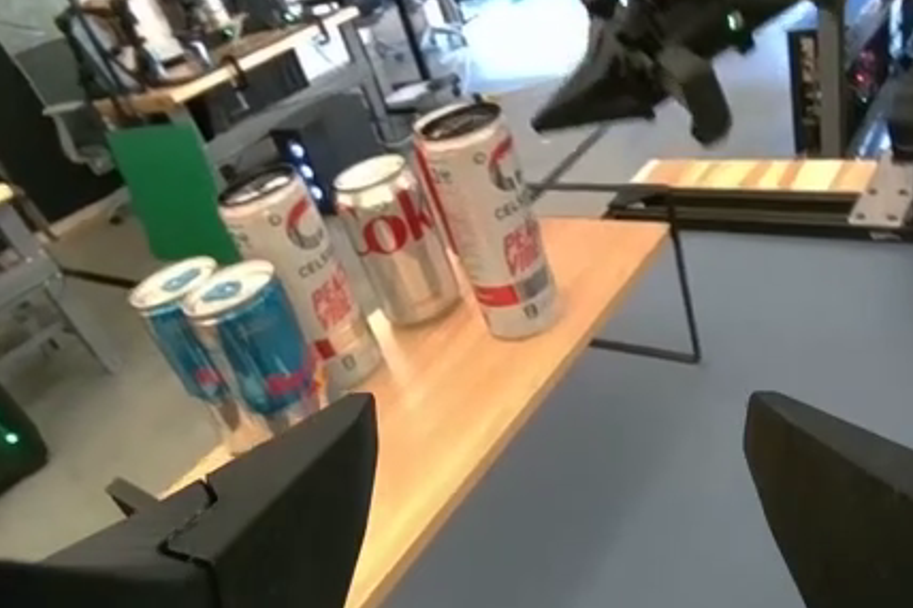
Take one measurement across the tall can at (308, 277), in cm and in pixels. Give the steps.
Physical span: about 15.2 cm
Endpoints: (249, 176), (366, 377)
Span in the image = sqrt((366 - 249)^2 + (377 - 176)^2) = 233 px
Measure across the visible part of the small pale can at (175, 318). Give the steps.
Physical span: about 6.6 cm
Endpoints: (171, 266), (182, 383)
Span in the image = sqrt((182 - 171)^2 + (383 - 266)^2) = 118 px
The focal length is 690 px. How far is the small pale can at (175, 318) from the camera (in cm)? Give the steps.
Depth = focal length * physical span / span in the image = 690 * 6.6 / 118 = 38.6 cm
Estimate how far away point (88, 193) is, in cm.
282.2
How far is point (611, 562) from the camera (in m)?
0.485
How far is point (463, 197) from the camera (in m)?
0.441
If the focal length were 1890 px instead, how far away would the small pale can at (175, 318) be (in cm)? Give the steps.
Depth = focal length * physical span / span in the image = 1890 * 6.6 / 118 = 105.7 cm
